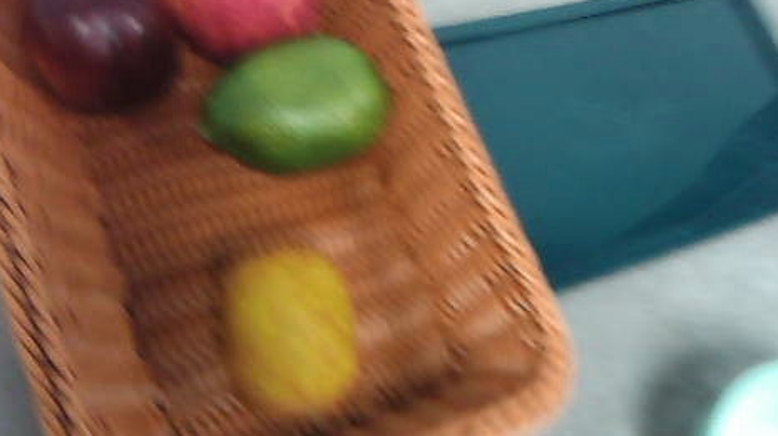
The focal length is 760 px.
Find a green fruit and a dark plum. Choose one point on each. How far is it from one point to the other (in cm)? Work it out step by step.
Green fruit: at (298, 104), depth ≈ 32.8 cm
Dark plum: at (94, 29), depth ≈ 30.6 cm
Difference across the image ≈ 8.0 cm
Depth difference = 32.8 - 30.6 = 2.2 cm
Distance = √(difference across the image² + depth difference²) = √(8.0² + 2.2²) = 8.3 cm
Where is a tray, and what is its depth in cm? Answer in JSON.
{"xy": [641, 119], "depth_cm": 45.0}
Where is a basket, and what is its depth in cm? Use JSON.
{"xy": [484, 269], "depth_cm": 33.9}
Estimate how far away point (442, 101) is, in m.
0.342
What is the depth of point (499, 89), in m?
0.428
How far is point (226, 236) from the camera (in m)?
0.351
